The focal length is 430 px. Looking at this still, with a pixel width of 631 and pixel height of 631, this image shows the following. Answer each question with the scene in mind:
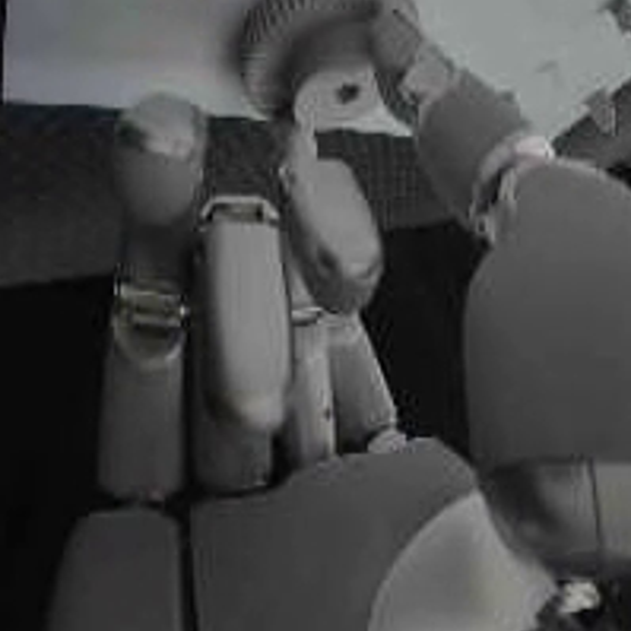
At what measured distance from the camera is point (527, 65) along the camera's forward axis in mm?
192

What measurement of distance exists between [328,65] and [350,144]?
10.9 cm

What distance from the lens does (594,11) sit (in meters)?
0.158

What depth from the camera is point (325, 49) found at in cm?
10.9

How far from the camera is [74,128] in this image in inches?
5.28

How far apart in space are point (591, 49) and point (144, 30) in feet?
0.792

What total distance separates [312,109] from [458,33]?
0.076 meters

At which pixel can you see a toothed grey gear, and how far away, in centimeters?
(315, 26), 10.7 centimeters

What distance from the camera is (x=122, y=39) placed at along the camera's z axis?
0.105 metres

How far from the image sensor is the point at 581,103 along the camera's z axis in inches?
10.85

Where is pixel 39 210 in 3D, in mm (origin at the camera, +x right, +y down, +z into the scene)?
(-121, -29, 167)

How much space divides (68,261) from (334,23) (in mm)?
179

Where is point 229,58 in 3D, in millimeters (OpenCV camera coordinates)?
(-30, -64, 126)

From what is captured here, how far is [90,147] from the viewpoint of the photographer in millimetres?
146

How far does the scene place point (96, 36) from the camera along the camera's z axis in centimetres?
10.0
